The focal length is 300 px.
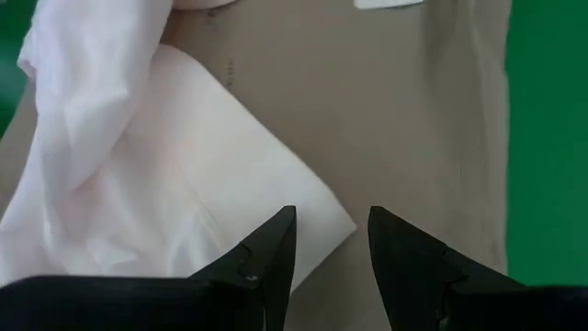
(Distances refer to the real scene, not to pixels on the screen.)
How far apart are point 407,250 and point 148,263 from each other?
0.363 feet

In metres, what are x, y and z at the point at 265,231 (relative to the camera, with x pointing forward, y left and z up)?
(0.082, 0.009, -0.017)

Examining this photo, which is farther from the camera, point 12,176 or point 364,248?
point 12,176

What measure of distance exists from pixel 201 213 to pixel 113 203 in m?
0.042

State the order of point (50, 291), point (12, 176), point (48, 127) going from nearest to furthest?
point (50, 291)
point (48, 127)
point (12, 176)

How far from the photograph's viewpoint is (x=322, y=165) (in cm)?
13.7

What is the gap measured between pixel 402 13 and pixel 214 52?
3.92 inches

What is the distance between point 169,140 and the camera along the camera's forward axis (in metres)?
0.144

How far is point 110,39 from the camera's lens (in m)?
0.124

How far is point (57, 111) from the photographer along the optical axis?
0.120 metres

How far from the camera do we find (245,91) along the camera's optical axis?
151 millimetres

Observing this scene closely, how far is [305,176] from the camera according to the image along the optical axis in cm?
13.0

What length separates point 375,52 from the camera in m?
0.147

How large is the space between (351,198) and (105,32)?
12.6 cm

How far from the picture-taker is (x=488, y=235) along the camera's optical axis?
0.395ft

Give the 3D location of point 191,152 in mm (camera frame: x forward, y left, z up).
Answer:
(142, 50, 8)

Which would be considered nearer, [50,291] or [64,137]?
[50,291]
